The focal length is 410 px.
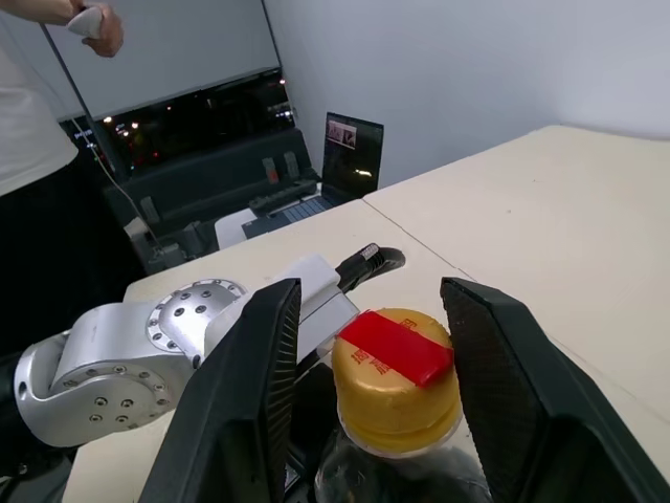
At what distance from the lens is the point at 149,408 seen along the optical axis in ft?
0.754

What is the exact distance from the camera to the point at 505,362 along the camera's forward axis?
6.7 centimetres

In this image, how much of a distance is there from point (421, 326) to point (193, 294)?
162mm

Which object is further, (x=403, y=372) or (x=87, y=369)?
(x=87, y=369)

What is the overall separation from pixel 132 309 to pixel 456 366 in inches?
7.90

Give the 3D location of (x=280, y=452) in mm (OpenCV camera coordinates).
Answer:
(-8, 34, 69)

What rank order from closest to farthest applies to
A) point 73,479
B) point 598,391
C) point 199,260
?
point 598,391, point 73,479, point 199,260

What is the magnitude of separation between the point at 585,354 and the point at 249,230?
0.844m

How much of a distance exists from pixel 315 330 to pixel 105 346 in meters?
0.131

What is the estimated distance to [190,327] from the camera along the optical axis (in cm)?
21.1

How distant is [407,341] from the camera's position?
0.095m

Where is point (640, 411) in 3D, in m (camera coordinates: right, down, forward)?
(0.209, 0.110, 0.275)

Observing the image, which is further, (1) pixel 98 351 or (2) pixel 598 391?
(1) pixel 98 351

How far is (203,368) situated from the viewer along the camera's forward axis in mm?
67

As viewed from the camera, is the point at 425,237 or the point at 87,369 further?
the point at 425,237

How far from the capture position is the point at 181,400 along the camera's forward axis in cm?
6.4

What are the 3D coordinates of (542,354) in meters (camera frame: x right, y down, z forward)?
(0.034, 0.017, 0.066)

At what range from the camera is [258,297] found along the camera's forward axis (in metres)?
0.084

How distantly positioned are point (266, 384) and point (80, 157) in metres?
0.962

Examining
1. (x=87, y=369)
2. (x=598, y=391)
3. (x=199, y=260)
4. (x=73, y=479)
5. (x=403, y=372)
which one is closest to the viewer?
(x=598, y=391)

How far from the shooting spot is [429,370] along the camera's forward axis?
8.8 centimetres

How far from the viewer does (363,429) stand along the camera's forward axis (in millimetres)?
94

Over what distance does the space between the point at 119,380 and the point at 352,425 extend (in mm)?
165
